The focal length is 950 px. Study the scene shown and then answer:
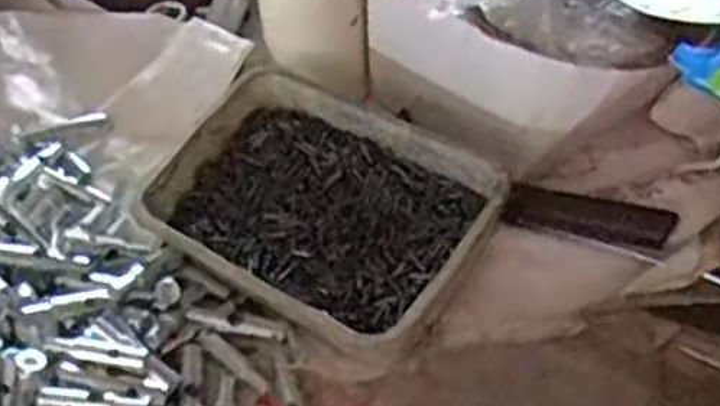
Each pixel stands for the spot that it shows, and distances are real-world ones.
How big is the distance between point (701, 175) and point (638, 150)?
58 mm

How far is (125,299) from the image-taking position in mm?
481

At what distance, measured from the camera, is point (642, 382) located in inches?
17.96

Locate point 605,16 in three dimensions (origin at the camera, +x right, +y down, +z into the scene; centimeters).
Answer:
(13.5, -10.3, 52.8)

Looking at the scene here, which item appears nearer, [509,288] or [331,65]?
[509,288]

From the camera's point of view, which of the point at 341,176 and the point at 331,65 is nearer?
the point at 341,176

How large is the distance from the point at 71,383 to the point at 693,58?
32.5 centimetres

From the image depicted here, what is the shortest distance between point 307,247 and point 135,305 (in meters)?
0.094

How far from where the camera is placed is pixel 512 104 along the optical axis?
1.659 ft

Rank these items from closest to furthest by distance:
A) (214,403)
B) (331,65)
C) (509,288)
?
(214,403), (509,288), (331,65)

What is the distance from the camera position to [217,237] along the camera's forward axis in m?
0.505

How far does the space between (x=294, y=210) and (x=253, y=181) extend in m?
0.032

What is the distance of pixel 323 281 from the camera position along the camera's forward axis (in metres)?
0.481

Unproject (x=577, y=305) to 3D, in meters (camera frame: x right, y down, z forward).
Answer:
(0.111, 0.053, 0.489)

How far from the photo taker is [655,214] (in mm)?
503

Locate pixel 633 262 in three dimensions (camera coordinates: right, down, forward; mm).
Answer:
(141, 31, 493)

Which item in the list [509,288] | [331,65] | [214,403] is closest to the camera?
[214,403]

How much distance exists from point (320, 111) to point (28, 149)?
0.189 m

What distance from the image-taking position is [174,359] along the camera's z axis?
1.573ft

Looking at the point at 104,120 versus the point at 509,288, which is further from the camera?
the point at 104,120

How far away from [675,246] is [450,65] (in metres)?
0.151

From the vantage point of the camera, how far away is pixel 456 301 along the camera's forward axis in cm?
49.2

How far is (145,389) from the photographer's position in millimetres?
442
